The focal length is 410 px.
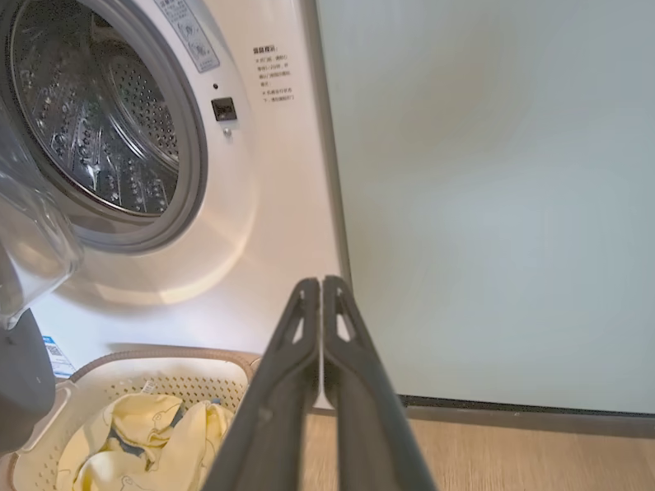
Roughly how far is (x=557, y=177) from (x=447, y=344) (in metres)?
0.231

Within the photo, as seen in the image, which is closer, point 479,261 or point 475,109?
point 475,109

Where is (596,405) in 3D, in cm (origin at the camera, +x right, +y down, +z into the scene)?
(33.3, 19.9, 49.7)

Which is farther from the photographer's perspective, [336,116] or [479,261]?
[479,261]

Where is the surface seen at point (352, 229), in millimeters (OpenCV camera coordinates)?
(24, -17, 416)

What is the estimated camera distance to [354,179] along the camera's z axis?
0.384 metres

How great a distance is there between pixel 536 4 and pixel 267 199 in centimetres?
28.1

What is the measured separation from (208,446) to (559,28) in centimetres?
57.8

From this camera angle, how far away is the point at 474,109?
1.077 ft

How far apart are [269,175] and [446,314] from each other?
0.249 meters

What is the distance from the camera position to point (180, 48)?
1.179ft

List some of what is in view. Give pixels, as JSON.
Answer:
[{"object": "grey ring", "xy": [196, 164]}, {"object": "steel drum", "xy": [95, 123]}]

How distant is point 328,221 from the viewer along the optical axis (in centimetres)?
41.7

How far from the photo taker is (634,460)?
0.523 m

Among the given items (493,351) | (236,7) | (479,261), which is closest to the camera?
(236,7)

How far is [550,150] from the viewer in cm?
33.6

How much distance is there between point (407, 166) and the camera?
36.7cm

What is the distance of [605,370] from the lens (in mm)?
461
